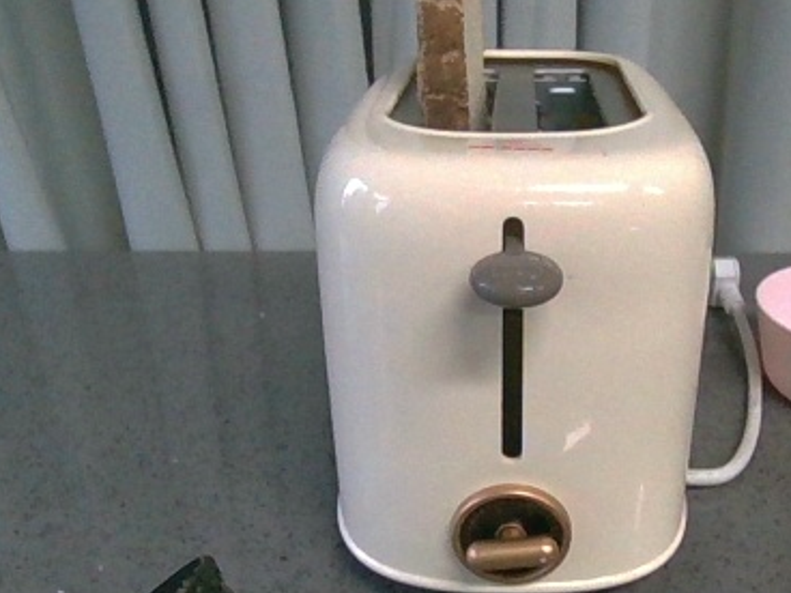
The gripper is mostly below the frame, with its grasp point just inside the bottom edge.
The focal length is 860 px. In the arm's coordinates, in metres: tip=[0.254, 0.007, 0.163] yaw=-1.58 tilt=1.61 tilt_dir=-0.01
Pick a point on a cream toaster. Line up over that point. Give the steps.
Cream toaster: pixel (516, 321)
Going straight down, the gripper lands: below the picture
Offset right in the picture ~ -0.001 m
Offset up in the picture ~ 0.135 m
Picture right, in the arm's axes = (cos(yaw), sin(yaw)) = (cos(-1.58), sin(-1.58)) = (-0.009, -1.000)
Picture up, in the arm's axes = (-sin(yaw), cos(yaw)) = (1.000, -0.009)
Move = offset right * picture right + offset up * picture up = -0.001 * (-0.009, -1.000) + 0.135 * (1.000, -0.009) = (0.135, 0.000) m
Target = tip + move = (0.254, 0.007) + (0.135, 0.000) = (0.389, 0.007) m
Length of the move = sqrt(0.135**2 + 0.000**2) = 0.135 m
Already lined up (within 0.02 m)? 0.135 >= 0.02, so no
